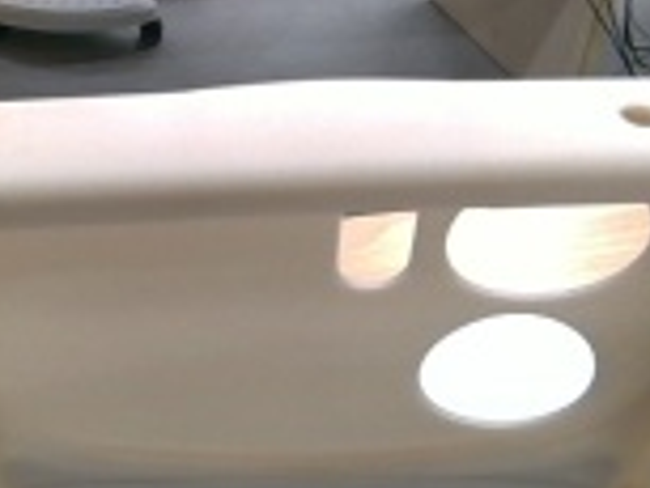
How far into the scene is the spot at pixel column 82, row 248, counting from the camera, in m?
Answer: ~0.073 m
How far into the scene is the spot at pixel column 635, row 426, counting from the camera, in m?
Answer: ~0.092 m
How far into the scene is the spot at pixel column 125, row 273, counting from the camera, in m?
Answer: ~0.075 m
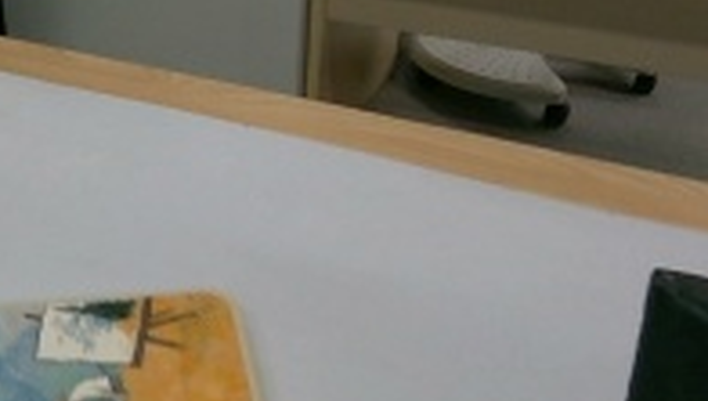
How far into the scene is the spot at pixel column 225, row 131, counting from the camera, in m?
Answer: ~0.461 m
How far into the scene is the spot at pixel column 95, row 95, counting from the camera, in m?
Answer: ~0.491 m
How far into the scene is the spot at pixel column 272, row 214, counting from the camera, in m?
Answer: ~0.390 m
